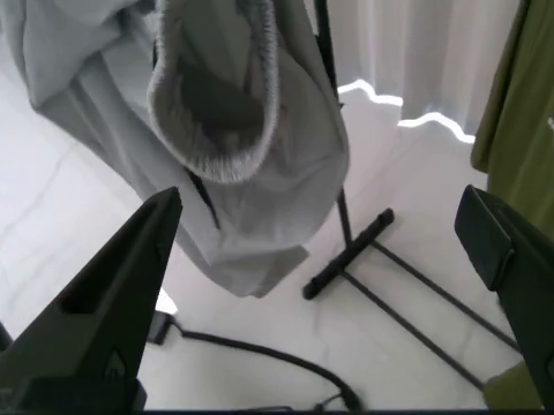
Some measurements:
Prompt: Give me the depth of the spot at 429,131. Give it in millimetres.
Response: I'd estimate 1449 millimetres.

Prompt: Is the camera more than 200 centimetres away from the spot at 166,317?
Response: No

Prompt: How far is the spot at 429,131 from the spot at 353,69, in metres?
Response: Close to 0.450 metres.

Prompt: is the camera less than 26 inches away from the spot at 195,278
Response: No

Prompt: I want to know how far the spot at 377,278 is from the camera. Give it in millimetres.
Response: Approximately 1152 millimetres.

